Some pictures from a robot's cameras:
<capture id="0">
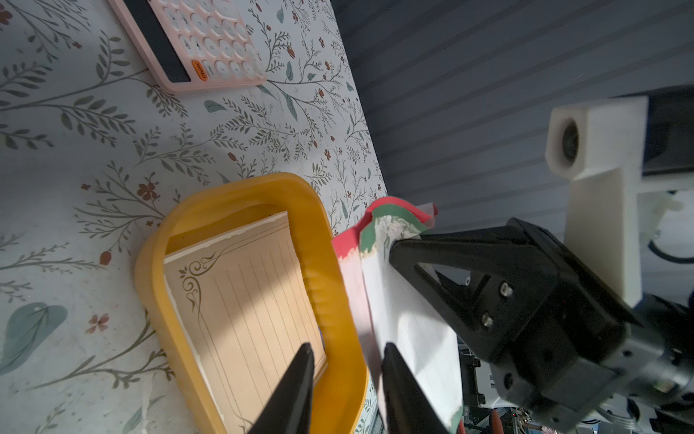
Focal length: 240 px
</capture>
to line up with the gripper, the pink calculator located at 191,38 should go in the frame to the right.
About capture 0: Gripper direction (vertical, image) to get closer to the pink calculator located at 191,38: up.
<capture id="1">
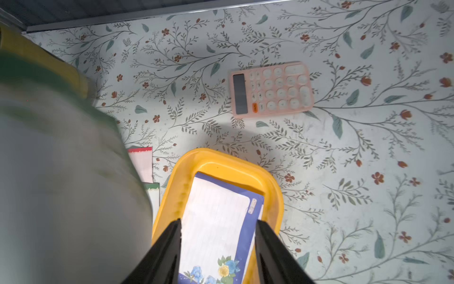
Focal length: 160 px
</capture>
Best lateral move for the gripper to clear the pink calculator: left.
